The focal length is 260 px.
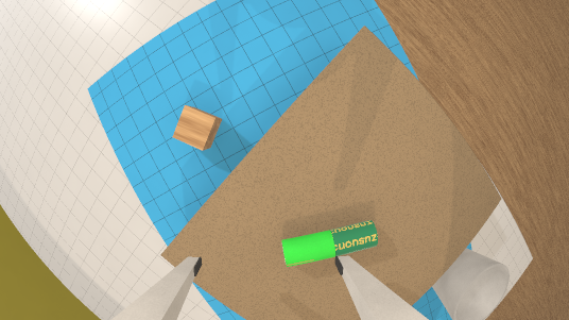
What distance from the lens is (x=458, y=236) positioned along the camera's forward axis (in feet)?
0.683

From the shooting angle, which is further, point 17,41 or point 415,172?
point 17,41

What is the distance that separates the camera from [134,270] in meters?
0.280

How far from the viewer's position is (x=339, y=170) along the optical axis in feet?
0.639

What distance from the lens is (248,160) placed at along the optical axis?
0.191 metres

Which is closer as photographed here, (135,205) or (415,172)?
(415,172)

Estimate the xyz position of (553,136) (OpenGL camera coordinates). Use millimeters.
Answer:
(1921, 161, -1186)

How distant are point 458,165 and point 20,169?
21.74 inches

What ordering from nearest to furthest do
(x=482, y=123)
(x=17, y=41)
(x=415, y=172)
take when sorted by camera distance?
(x=415, y=172)
(x=17, y=41)
(x=482, y=123)

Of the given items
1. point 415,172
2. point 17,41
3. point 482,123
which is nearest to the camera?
point 415,172

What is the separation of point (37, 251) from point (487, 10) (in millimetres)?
2066

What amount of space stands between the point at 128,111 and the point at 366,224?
0.868 feet

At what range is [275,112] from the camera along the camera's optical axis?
26.3 cm

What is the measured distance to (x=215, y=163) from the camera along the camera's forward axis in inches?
10.49

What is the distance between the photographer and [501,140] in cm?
116.3

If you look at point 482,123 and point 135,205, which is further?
point 482,123

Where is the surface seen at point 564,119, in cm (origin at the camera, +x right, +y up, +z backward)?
(213.5, 29.7, -117.8)

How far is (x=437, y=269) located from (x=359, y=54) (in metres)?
0.206

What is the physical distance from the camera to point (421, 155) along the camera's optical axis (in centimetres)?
19.6

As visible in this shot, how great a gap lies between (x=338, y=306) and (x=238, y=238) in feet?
0.367

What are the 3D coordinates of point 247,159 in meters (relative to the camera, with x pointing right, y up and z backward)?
(-0.027, 0.001, -0.191)

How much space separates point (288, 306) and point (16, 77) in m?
0.482

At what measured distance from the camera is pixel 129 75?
0.250m
